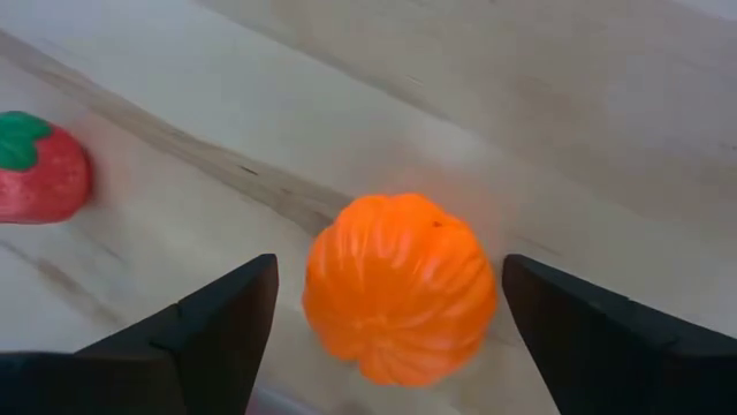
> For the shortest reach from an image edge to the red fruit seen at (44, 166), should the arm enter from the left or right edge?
Left.
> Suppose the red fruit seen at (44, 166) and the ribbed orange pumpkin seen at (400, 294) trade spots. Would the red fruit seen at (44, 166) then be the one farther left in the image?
No.
